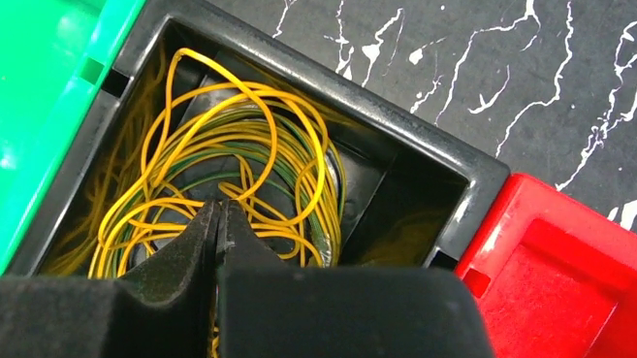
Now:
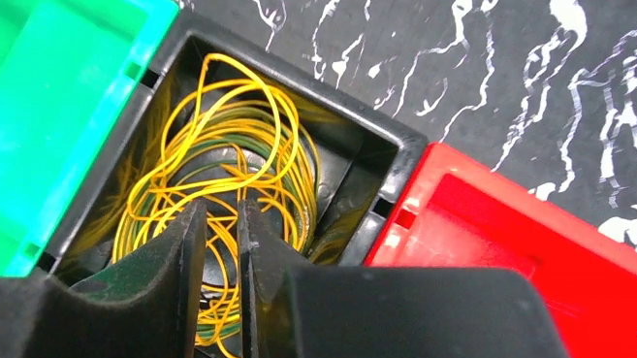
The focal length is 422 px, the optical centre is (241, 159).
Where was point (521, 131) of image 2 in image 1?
[604, 134]
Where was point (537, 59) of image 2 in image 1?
[632, 40]
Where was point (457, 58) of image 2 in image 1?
[524, 39]
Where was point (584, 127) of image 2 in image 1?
out of view
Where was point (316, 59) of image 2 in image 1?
[341, 41]
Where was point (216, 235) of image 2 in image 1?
hidden
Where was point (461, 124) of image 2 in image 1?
[527, 125]
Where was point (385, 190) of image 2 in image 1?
[447, 241]
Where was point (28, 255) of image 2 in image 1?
out of view
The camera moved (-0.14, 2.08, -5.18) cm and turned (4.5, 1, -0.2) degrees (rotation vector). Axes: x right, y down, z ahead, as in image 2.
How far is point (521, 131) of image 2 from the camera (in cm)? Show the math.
Match in image 1: (604, 134)
Lens distortion: small
With the camera's turn undone = (604, 134) rotated by (-4.5, -1, 0.2) degrees = (591, 169)
Parallax in x = 591 - 521 = 70 px
Pixels from centre = 591 - 241 = 350 px
Depth = (focal length * move right - pixels from centre * move ahead) / parallax = (422 * (-0.14) - 350 * (-5.18)) / 70 = (-59.08 - (-1813)) / 70 = 1753.92 / 70 = 25.1 cm
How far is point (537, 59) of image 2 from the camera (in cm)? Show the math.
Match in image 1: (632, 40)
Lens distortion: small
With the camera's turn undone = (632, 40) rotated by (-4.5, -1, 0.2) degrees = (612, 78)
Parallax in x = 612 - 537 = 75 px
Pixels from centre = 612 - 241 = 371 px
Depth = (focal length * move right - pixels from centre * move ahead) / parallax = (422 * (-0.14) - 371 * (-5.18)) / 75 = (-59.08 - (-1921.78)) / 75 = 1862.7 / 75 = 24.8 cm
